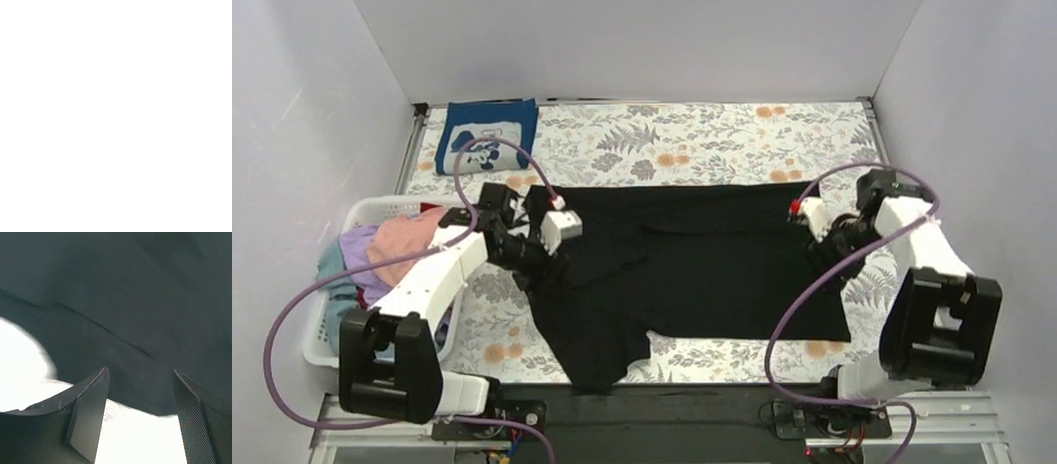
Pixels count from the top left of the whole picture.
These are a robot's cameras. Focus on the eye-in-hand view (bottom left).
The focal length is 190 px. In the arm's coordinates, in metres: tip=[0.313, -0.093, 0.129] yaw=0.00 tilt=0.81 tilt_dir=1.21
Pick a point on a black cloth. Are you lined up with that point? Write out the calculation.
Black cloth: pixel (149, 304)
Going straight down, the gripper lands at: (110, 352)
Offset right in the image ≈ 0.057 m
Offset up in the image ≈ 0.065 m
Image right, in the arm's axes = (cos(yaw), sin(yaw)) = (cos(0.00), sin(0.00)) = (1.000, 0.000)
Image up, in the arm's axes = (-sin(yaw), cos(yaw)) = (0.000, 1.000)
Move = offset right · image right + offset up · image up = 0.057 · (1.000, 0.000) + 0.065 · (0.000, 1.000) = (0.057, 0.065) m
New position = tip + move = (0.313, -0.093) + (0.057, 0.065) = (0.370, -0.028) m
Length of the move = √(0.057² + 0.065²) = 0.086 m
Lined up (within 0.02 m)? 0.086 ≥ 0.02, so no
